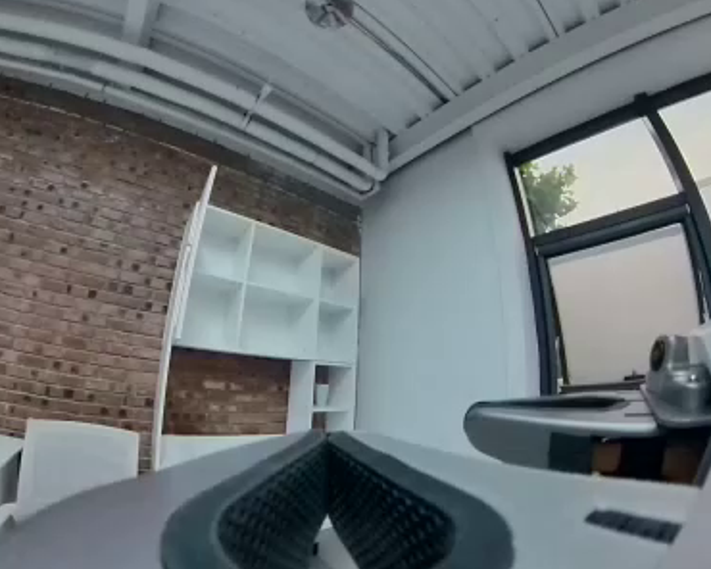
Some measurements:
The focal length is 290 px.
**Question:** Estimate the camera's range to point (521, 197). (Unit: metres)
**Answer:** Around 1.690 metres.

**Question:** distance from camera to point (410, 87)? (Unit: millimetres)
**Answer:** Around 1737 millimetres.

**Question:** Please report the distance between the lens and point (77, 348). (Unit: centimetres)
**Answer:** Around 95.4 centimetres.

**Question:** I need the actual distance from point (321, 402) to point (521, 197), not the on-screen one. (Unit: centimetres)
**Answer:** Around 174.1 centimetres.

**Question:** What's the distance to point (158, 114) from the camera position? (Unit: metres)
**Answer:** Around 1.393 metres.

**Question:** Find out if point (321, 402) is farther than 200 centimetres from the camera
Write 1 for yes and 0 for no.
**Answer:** 0

